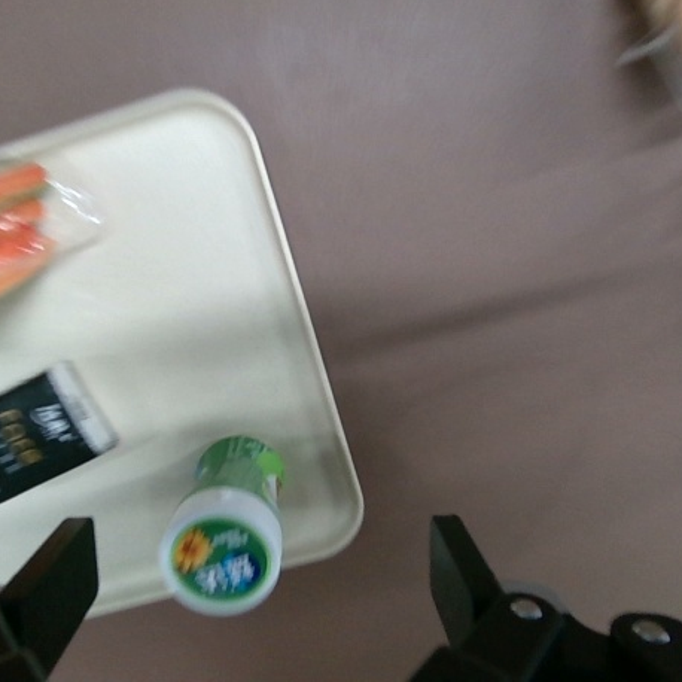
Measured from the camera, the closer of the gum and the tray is the gum.
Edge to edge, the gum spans 1.9 inches.
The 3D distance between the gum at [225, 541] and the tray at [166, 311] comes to 5.0 inches.
